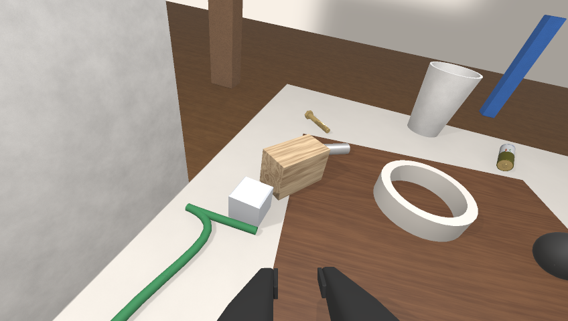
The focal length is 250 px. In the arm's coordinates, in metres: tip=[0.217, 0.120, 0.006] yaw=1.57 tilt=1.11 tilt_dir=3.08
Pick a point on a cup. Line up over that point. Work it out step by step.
Cup: pixel (441, 97)
Where the gripper would land if it went straight down: (282, 317)
Error right in the picture ≈ 0.228 m
Error up in the picture ≈ 0.269 m
Picture right, in the arm's axes = (cos(yaw), sin(yaw)) = (cos(1.57), sin(1.57)) = (0.001, 1.000)
Picture up, in the arm's axes = (-sin(yaw), cos(yaw)) = (-1.000, 0.001)
Move = error right × picture right + error up × picture up = 0.228 × (0.001, 1.000) + 0.269 × (-1.000, 0.001) = (-0.269, 0.228) m
Target = tip + move = (0.217, 0.120) + (-0.269, 0.228) = (-0.052, 0.348) m
Distance to move = √((-0.269)² + 0.228²) = 0.353 m
Already lined up (within 0.02 m)? 0.353 ≥ 0.02, so no
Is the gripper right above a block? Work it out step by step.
Block: pixel (293, 164)
Where the gripper would land if it went straight down: (282, 317)
Error right in the picture ≈ 0.006 m
Error up in the picture ≈ 0.111 m
Picture right, in the arm's axes = (cos(yaw), sin(yaw)) = (cos(1.57), sin(1.57)) = (0.001, 1.000)
Picture up, in the arm's axes = (-sin(yaw), cos(yaw)) = (-1.000, 0.001)
Move = error right × picture right + error up × picture up = 0.006 × (0.001, 1.000) + 0.111 × (-1.000, 0.001) = (-0.111, 0.006) m
Target = tip + move = (0.217, 0.120) + (-0.111, 0.006) = (0.106, 0.126) m
Distance to move = √((-0.111)² + 0.006²) = 0.111 m
Lined up (within 0.02 m)? 0.111 ≥ 0.02, so no
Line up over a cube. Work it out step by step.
Cube: pixel (250, 201)
Where the gripper would land if it went straight down: (282, 317)
Error right in the picture ≈ -0.030 m
Error up in the picture ≈ 0.074 m
Picture right, in the arm's axes = (cos(yaw), sin(yaw)) = (cos(1.57), sin(1.57)) = (0.001, 1.000)
Picture up, in the arm's axes = (-sin(yaw), cos(yaw)) = (-1.000, 0.001)
Move = error right × picture right + error up × picture up = -0.030 × (0.001, 1.000) + 0.074 × (-1.000, 0.001) = (-0.074, -0.030) m
Target = tip + move = (0.217, 0.120) + (-0.074, -0.030) = (0.143, 0.090) m
Distance to move = √((-0.074)² + (-0.030)²) = 0.080 m
Already lined up (within 0.02 m)? 0.080 ≥ 0.02, so no
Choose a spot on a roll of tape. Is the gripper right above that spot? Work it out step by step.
Roll of tape: pixel (416, 217)
Where the gripper would land if it went straight down: (282, 317)
Error right in the picture ≈ 0.122 m
Error up in the picture ≈ 0.077 m
Picture right, in the arm's axes = (cos(yaw), sin(yaw)) = (cos(1.57), sin(1.57)) = (0.001, 1.000)
Picture up, in the arm's axes = (-sin(yaw), cos(yaw)) = (-1.000, 0.001)
Move = error right × picture right + error up × picture up = 0.122 × (0.001, 1.000) + 0.077 × (-1.000, 0.001) = (-0.077, 0.122) m
Target = tip + move = (0.217, 0.120) + (-0.077, 0.122) = (0.140, 0.242) m
Distance to move = √((-0.077)² + 0.122²) = 0.144 m
Lined up (within 0.02 m)? 0.144 ≥ 0.02, so no
